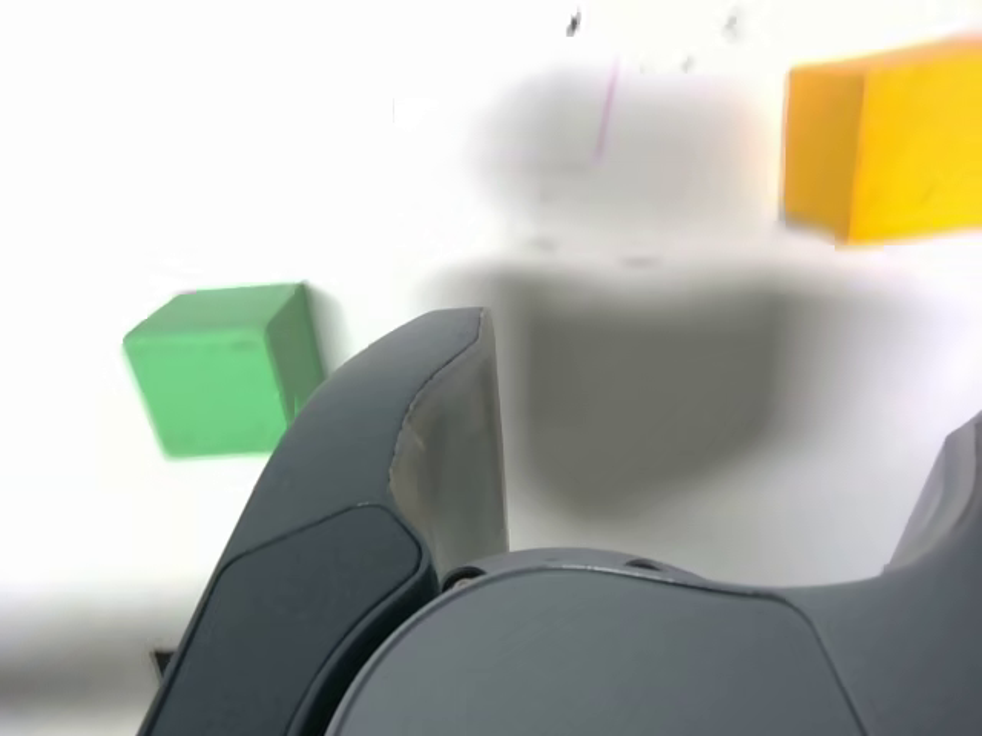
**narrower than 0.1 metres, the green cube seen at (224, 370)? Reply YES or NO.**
YES

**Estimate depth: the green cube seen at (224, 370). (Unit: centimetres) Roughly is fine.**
Somewhere near 16 centimetres.

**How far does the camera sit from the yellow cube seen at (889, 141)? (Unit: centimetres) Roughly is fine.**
About 14 centimetres.

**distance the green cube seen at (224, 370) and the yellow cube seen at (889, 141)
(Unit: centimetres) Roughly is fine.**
Approximately 17 centimetres.

